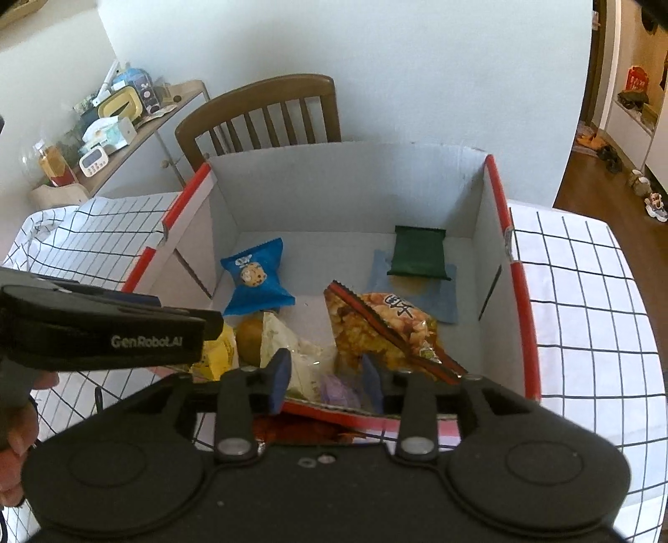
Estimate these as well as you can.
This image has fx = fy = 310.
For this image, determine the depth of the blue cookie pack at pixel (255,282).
28 centimetres

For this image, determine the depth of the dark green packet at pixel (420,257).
28 centimetres

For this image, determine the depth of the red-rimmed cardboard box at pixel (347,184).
29 centimetres

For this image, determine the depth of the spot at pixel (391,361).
18 centimetres

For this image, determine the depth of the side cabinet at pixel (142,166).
71 centimetres

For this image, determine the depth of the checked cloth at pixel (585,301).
24 centimetres

